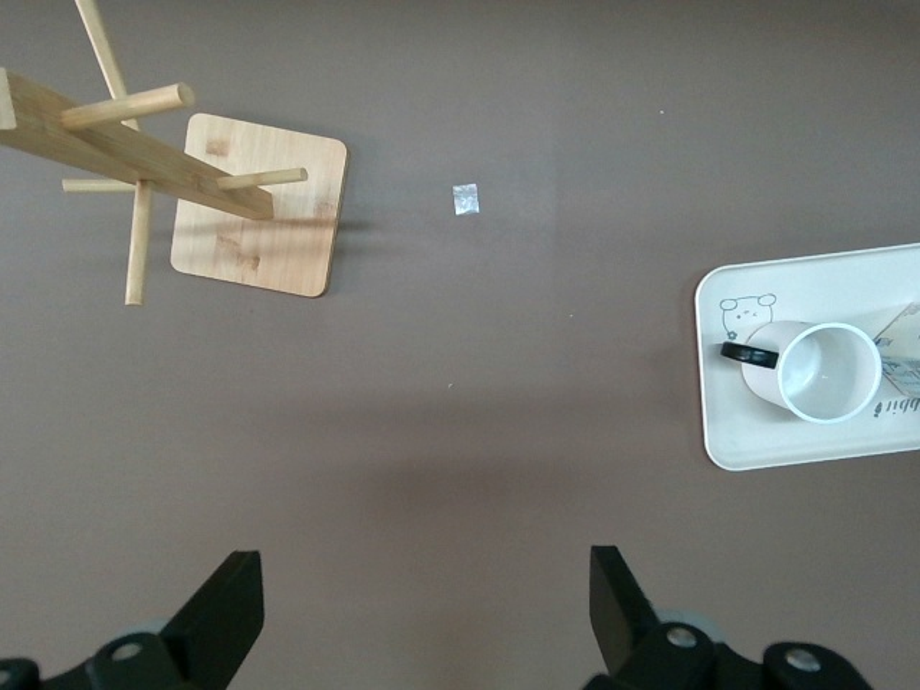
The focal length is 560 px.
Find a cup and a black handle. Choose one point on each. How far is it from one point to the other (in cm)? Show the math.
Cup: pixel (815, 370), depth ~ 59.0 cm
Black handle: pixel (749, 355), depth ~ 54.1 cm
Gap in the image plane ~ 9.8 cm
Depth gap = 59.0 - 54.1 = 4.9 cm
Distance = sqrt(gap in the image plane**2 + depth gap**2) = sqrt(9.8**2 + 4.9**2) = 11.0 cm
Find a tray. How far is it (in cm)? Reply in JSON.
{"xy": [860, 288], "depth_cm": 57.9}
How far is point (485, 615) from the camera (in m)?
0.622
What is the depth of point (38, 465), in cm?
60.3
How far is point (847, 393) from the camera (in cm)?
55.4
